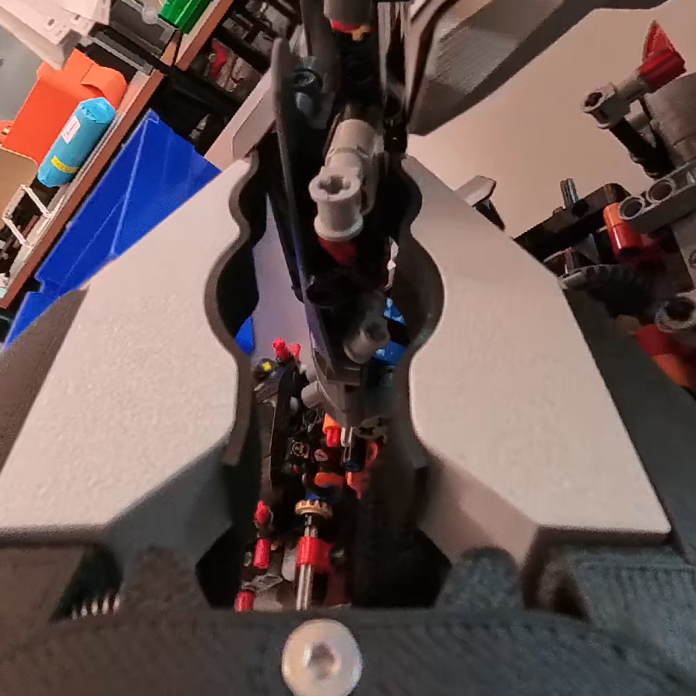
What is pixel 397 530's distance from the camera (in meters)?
0.18

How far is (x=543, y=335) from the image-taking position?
0.09 meters

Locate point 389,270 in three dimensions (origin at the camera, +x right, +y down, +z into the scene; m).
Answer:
(0.008, -0.016, 0.125)

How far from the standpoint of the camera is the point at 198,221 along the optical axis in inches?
4.17

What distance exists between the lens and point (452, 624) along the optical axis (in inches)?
2.26

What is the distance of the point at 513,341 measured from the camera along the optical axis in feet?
0.28

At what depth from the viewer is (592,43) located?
24.8 centimetres

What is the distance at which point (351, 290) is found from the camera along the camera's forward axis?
0.12 m

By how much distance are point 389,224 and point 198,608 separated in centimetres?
8.1

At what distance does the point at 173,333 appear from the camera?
0.09 meters

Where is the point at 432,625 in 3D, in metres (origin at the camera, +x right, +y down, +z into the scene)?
(0.007, 0.022, 0.057)

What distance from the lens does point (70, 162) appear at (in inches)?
81.59

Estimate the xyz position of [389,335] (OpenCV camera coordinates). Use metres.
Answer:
(0.009, -0.004, 0.144)
